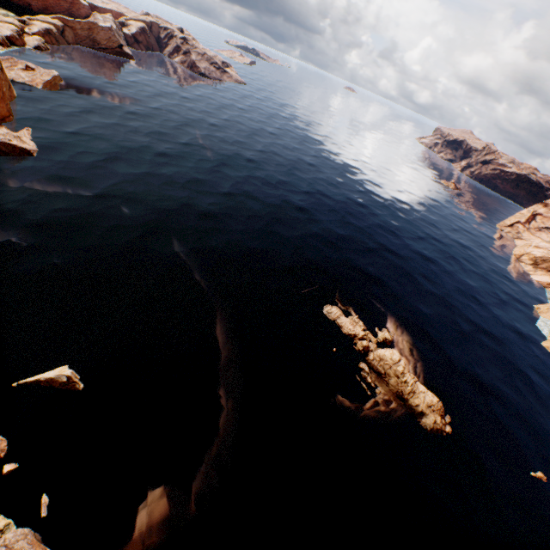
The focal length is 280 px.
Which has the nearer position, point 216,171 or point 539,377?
point 539,377

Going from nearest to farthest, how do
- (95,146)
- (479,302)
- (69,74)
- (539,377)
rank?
1. (539,377)
2. (95,146)
3. (479,302)
4. (69,74)

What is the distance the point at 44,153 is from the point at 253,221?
3208 centimetres

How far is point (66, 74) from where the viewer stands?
2618 inches

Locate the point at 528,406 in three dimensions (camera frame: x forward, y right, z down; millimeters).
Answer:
(34344, 31607, 16474)

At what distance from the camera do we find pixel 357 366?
30.4 metres

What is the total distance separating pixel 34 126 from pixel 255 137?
49136 mm

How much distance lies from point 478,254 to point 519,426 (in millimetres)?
46823

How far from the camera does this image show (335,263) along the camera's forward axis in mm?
44000

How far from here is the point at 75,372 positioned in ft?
68.5

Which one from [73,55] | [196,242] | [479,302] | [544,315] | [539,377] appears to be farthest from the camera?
[73,55]

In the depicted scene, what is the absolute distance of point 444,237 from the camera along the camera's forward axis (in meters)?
67.9

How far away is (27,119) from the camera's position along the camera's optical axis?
45.7 metres

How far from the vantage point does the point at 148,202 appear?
3991cm

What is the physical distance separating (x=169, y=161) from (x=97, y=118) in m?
19.2

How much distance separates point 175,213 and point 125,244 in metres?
9.73

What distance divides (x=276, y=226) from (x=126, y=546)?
3981 cm

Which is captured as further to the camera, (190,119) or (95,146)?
(190,119)

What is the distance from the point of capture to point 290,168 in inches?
2717

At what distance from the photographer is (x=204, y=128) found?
229ft

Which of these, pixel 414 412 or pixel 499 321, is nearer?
pixel 414 412

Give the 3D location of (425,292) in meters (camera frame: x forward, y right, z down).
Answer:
(46.38, 25.43, 2.97)

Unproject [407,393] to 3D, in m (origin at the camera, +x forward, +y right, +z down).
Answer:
(28.25, 13.64, 12.14)
